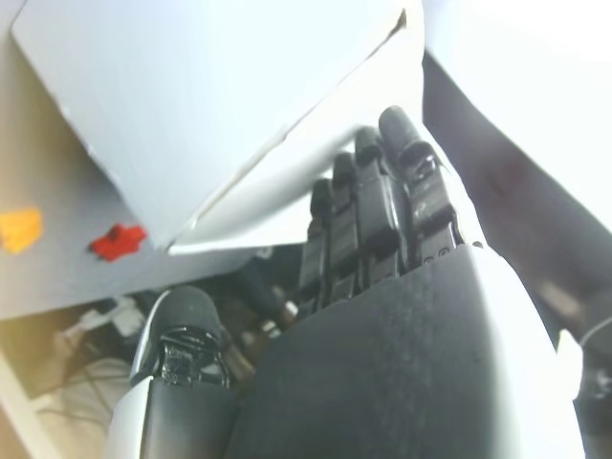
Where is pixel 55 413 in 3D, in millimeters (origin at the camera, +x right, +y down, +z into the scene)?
(-522, 327, 591)

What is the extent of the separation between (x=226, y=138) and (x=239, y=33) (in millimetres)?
39

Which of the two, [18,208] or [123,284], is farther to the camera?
[123,284]

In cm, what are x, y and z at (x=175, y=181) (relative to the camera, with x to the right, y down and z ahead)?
(-6.2, -2.6, 13.0)

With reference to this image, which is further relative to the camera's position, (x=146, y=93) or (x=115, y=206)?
(x=115, y=206)

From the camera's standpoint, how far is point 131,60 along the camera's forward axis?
0.443 ft

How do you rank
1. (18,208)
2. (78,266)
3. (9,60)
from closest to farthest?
1. (9,60)
2. (18,208)
3. (78,266)

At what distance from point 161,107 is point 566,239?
0.504 metres

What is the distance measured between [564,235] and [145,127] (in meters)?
0.505

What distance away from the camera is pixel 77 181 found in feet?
0.932

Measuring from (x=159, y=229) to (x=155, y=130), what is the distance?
4.2 cm

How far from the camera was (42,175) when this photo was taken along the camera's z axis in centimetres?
25.4

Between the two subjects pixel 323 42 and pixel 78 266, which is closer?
pixel 323 42

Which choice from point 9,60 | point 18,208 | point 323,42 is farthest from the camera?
point 18,208

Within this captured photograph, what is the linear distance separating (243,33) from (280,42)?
1.6 centimetres

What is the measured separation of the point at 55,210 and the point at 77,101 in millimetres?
206

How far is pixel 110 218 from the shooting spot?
1.168 feet

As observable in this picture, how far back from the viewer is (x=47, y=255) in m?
0.337

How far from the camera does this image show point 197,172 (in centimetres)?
12.6

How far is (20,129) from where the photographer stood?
213 mm

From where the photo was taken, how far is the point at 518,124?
1.255 feet

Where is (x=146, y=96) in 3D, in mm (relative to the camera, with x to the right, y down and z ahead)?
(-77, -63, 133)

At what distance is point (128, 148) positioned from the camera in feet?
0.450
